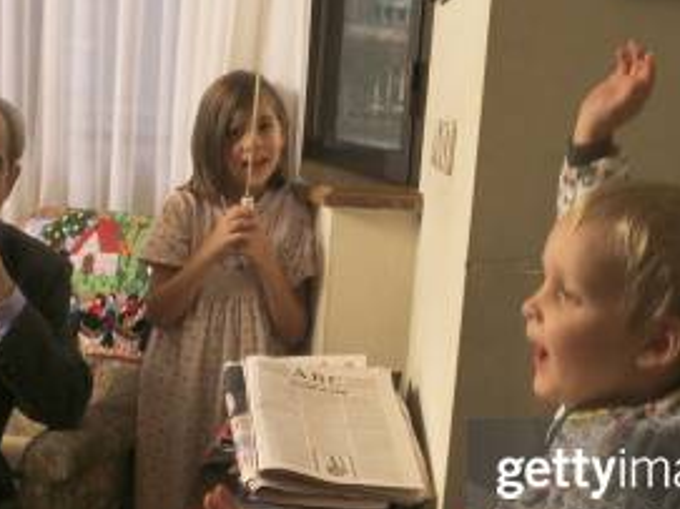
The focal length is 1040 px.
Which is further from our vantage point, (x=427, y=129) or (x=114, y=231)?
(x=114, y=231)

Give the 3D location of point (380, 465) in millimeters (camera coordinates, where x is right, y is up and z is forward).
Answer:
(54, -287, 1395)

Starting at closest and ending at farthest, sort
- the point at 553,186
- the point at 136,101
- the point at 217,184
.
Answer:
the point at 553,186 < the point at 217,184 < the point at 136,101

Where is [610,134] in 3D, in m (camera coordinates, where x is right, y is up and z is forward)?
(0.30, 0.13, 1.15)

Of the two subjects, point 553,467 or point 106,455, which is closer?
point 553,467

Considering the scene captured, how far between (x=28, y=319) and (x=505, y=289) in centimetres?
83

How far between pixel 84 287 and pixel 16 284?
0.64 metres

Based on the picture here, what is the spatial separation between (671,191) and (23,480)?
1346 millimetres

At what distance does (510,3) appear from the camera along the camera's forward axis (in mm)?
1317

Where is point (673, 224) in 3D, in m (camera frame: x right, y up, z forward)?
(0.27, 0.02, 0.84)

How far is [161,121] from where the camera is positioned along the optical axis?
9.00 ft

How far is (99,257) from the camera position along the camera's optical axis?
8.29 ft

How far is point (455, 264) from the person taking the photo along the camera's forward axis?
1434mm

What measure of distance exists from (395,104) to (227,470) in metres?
0.98

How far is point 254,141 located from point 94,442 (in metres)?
0.74

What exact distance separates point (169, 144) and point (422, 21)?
92 cm

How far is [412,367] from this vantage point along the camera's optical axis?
182 cm

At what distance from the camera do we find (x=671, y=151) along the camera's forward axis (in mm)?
1356

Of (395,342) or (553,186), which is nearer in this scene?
(553,186)

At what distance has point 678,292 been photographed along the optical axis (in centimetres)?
84

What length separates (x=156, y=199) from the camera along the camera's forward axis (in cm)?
277

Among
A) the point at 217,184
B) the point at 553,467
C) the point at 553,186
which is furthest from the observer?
the point at 217,184

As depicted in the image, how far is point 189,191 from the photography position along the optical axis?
7.52 feet
